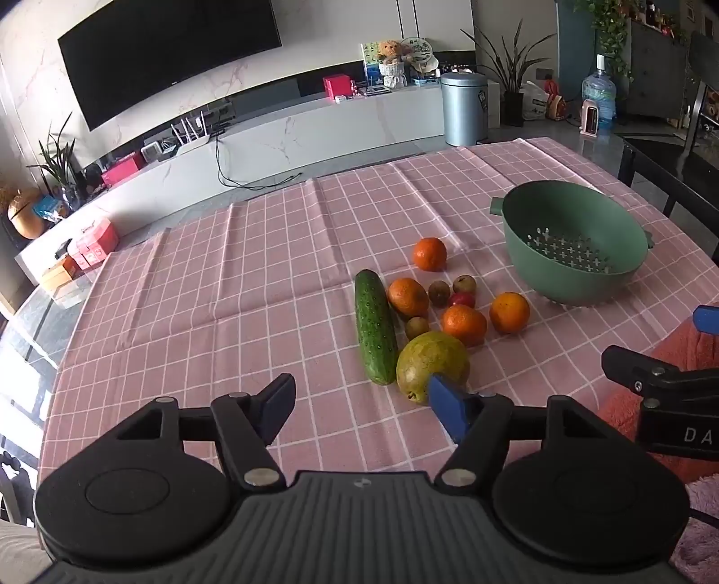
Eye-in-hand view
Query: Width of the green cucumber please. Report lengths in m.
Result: 0.036
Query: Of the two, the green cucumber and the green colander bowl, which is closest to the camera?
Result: green cucumber
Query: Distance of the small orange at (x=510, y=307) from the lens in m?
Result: 0.320
